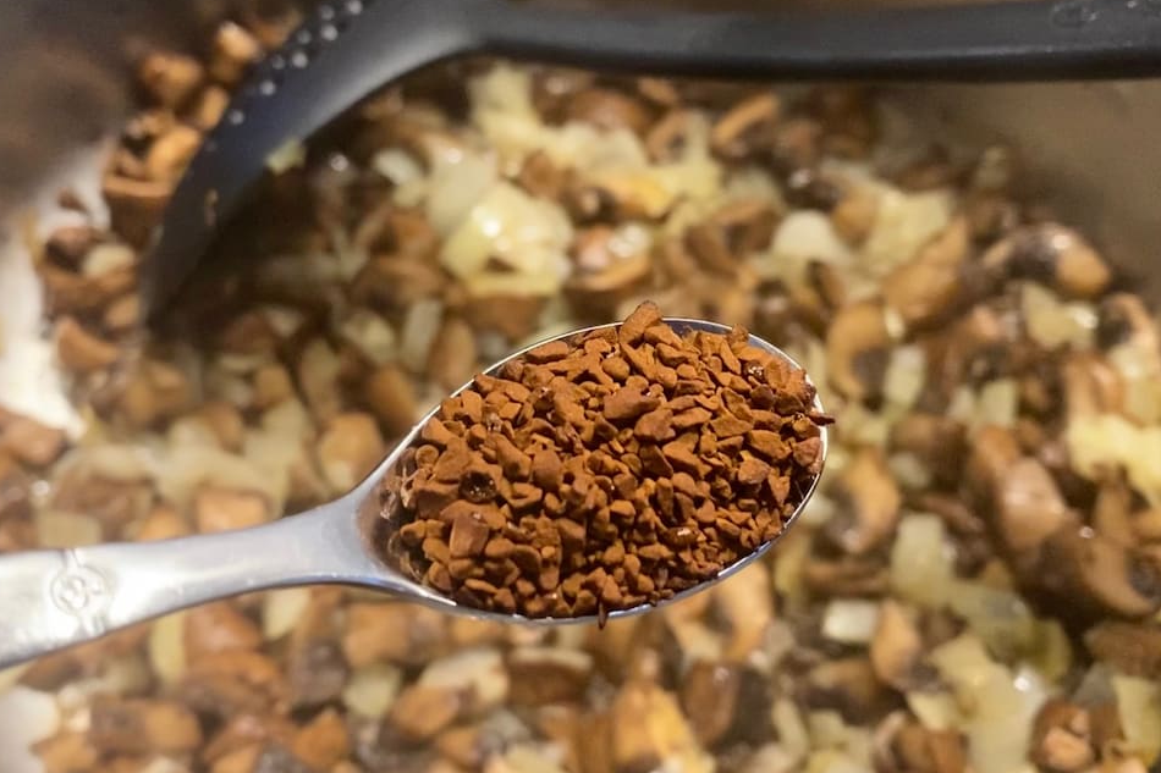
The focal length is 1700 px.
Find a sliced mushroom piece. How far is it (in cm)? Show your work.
Location: (1050, 260)
Edges: (990, 247), (1111, 275)
Apparent size = sqrt((1111 - 990)**2 + (275 - 247)**2) = 124 px
Actual size ~ 1.8 cm
Distance from the camera = focal length * actual size / apparent size = 1700 * 1.8 / 124 = 24.7 cm
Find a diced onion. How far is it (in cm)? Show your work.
Location: (990, 704)
Edges: (959, 635), (1018, 768)
Apparent size = sqrt((1018 - 959)**2 + (768 - 635)**2) = 145 px
Actual size ~ 2.0 cm
Distance from the camera = focal length * actual size / apparent size = 1700 * 2.0 / 145 = 23.4 cm
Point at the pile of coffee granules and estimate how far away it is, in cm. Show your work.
Location: (607, 470)
Edges: (392, 536), (814, 409)
Apparent size = sqrt((814 - 392)**2 + (536 - 409)**2) = 441 px
Actual size ~ 4.8 cm
Distance from the camera = focal length * actual size / apparent size = 1700 * 4.8 / 441 = 18.5 cm
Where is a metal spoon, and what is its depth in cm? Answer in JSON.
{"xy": [235, 564], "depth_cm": 18.9}
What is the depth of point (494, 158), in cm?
26.7
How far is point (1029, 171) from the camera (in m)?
0.260
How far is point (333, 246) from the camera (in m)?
0.260
